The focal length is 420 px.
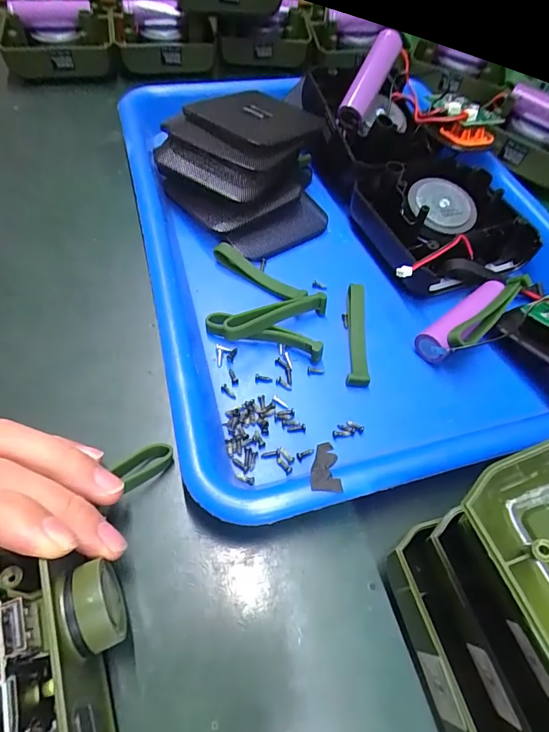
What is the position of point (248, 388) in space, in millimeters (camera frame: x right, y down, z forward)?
(-13, 11, 214)

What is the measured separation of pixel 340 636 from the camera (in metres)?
0.161

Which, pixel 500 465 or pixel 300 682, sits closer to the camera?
pixel 500 465

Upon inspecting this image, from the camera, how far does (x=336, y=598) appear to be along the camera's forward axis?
0.168m

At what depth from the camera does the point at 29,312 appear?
9.42 inches

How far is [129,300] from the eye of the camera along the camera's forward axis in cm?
24.7

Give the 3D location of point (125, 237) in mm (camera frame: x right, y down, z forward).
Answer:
(-98, -85, 279)

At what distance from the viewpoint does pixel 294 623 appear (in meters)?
0.162

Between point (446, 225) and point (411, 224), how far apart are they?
26 mm

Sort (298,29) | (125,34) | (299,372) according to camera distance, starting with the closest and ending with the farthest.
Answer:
(299,372)
(125,34)
(298,29)

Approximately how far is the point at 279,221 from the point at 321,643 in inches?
9.05

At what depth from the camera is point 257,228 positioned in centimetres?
26.8

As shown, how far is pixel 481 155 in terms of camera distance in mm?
290

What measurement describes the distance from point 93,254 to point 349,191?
0.176 metres

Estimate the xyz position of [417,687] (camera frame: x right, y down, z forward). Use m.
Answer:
(0.051, 0.116, 0.152)

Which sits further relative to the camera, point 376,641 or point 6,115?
point 6,115

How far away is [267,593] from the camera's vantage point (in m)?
0.166

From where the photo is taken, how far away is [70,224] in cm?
28.4

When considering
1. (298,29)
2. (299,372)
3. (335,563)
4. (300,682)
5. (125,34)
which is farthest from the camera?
(298,29)

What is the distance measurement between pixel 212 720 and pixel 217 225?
0.240m

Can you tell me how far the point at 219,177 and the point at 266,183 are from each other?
3.0 cm

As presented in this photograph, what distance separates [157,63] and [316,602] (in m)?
0.440

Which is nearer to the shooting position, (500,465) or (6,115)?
(500,465)
